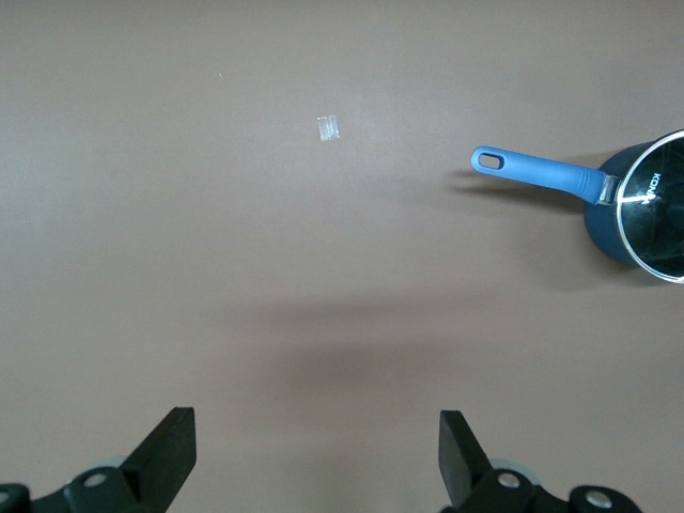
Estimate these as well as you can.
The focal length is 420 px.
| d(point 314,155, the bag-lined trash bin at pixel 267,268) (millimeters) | can't see any bag-lined trash bin |
| camera proximity the pot vs point 156,247 | pot |
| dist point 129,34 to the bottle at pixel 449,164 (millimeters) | not in this picture |
| straight-line distance point 261,261 to point 290,136 (millimeters) | 173 |
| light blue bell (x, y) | not in the image |
